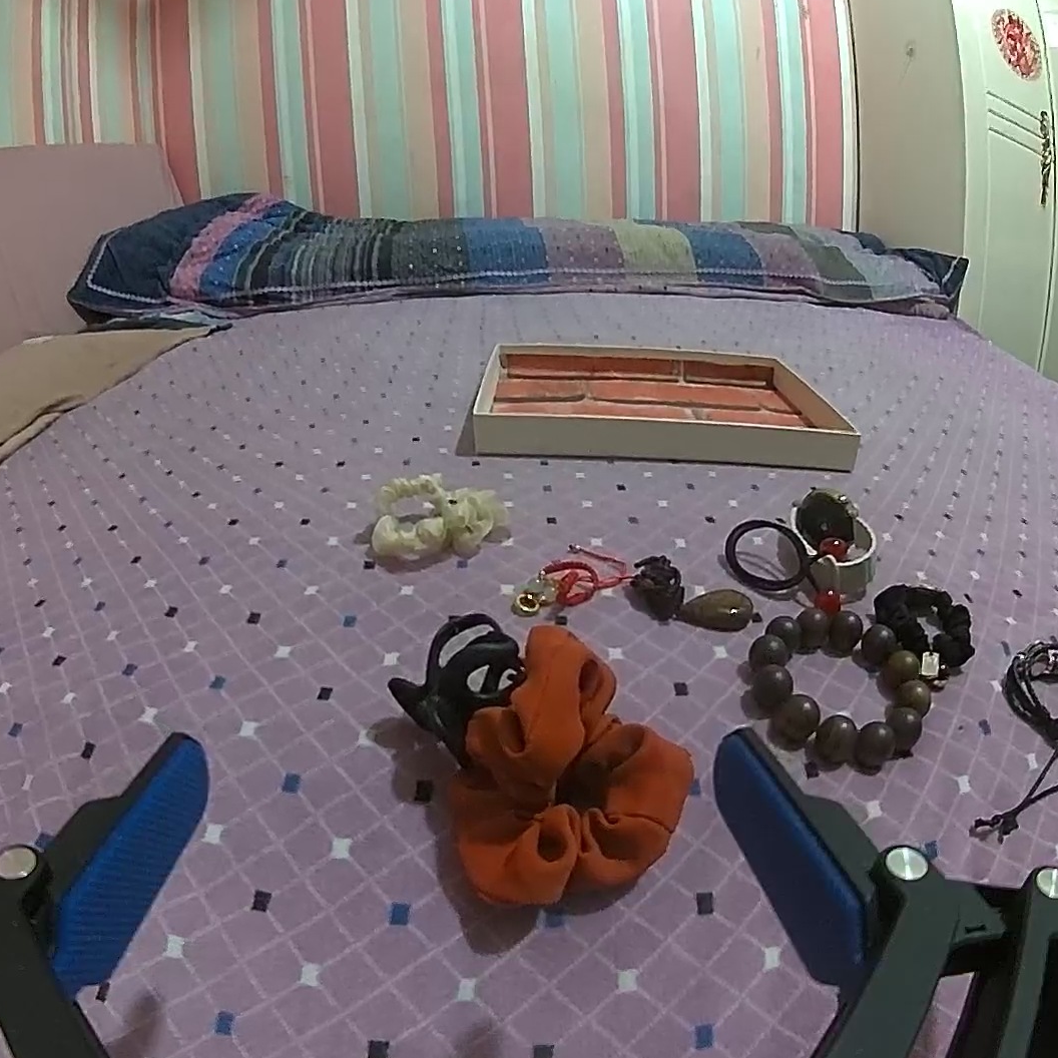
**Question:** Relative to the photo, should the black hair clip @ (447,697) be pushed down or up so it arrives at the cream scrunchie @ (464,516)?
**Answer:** Up

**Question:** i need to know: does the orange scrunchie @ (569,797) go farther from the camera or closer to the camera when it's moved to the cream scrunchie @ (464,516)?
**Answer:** Farther

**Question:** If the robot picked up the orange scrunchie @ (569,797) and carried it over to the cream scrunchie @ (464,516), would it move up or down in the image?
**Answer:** Up

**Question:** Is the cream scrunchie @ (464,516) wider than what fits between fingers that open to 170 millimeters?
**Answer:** No

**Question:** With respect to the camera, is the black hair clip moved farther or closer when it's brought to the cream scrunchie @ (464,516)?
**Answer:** Farther

